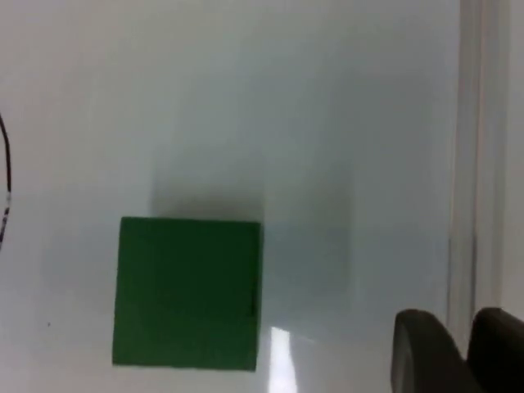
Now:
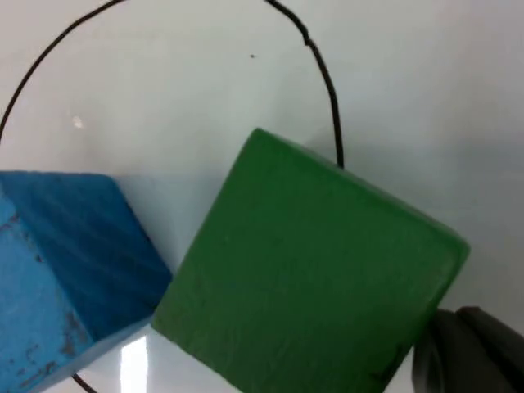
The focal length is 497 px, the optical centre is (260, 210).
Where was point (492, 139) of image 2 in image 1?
[106, 175]
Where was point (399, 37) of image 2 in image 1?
[56, 107]
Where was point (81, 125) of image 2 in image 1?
out of view
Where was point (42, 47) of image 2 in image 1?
out of view
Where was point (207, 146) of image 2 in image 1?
out of view
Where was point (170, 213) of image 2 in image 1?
out of view
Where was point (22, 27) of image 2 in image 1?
out of view
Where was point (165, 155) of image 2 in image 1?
out of view
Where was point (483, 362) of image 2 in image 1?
on the gripper
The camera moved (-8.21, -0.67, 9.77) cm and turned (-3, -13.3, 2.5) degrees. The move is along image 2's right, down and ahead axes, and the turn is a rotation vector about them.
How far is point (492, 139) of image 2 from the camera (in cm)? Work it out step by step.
Match in image 1: (106, 175)
Lens distortion: small
Without the rotation = (106, 175) rotated by (3, 13.3, -2.5) degrees = (224, 155)
Shift in x = 224 - 492 = -268 px
Pixels from centre = 224 - 260 = -36 px
Depth = (focal length * move right - pixels from centre * move ahead) / shift = (497 * (-8.21) - (-36) * 9.77) / (-268) = (-4080.37 - (-351.72)) / (-268) = -3728.65 / (-268) = 13.9 cm
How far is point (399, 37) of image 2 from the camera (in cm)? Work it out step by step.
Match in image 1: (56, 107)
Lens distortion: small
Without the rotation = (56, 107) rotated by (3, 13.3, -2.5) degrees = (175, 93)
Shift in x = 175 - 399 = -224 px
Pixels from centre = 175 - 260 = -85 px
Depth = (focal length * move right - pixels from centre * move ahead) / shift = (497 * (-8.21) - (-85) * 9.77) / (-224) = (-4080.37 - (-830.45)) / (-224) = -3249.92 / (-224) = 14.5 cm
